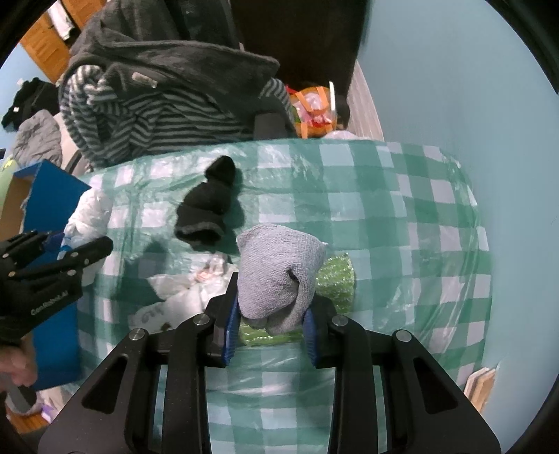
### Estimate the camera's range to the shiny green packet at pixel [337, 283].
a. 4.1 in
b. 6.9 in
b. 6.9 in

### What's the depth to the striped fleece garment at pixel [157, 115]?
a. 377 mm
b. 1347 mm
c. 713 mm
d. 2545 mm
a. 377 mm

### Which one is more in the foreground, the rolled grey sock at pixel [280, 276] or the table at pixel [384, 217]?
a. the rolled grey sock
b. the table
a. the rolled grey sock

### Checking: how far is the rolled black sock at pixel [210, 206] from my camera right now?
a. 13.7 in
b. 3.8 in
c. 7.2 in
c. 7.2 in

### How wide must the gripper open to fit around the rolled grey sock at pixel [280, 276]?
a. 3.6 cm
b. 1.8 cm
a. 3.6 cm

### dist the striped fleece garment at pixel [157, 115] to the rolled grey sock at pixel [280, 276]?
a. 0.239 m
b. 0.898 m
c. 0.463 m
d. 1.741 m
c. 0.463 m

